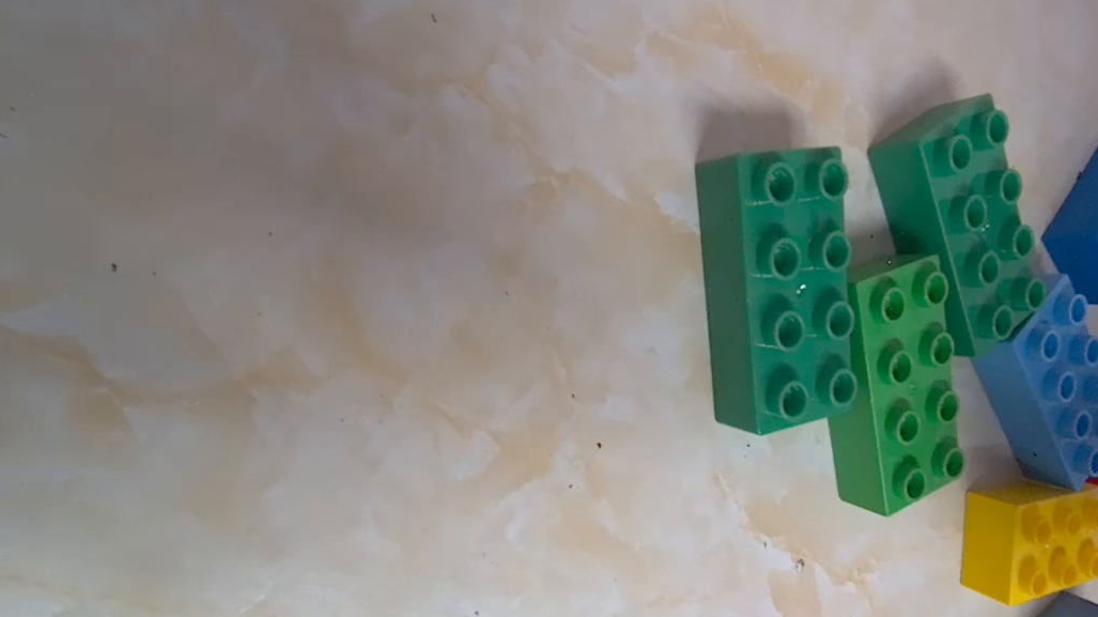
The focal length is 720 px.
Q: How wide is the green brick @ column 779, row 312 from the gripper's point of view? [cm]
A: 3.5 centimeters
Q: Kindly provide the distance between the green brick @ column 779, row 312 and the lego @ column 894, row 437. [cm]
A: 5.2 centimeters
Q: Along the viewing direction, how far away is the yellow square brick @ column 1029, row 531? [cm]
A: 22.8 centimeters
